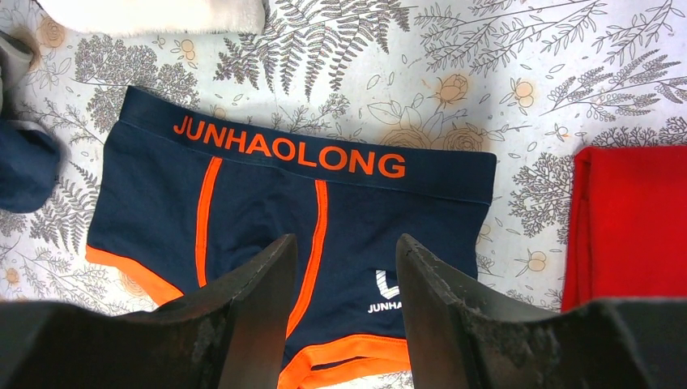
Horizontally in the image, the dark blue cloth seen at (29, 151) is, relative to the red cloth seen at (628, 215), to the left.
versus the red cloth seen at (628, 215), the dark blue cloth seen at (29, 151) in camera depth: farther
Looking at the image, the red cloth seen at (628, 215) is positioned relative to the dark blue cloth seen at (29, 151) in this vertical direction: down.
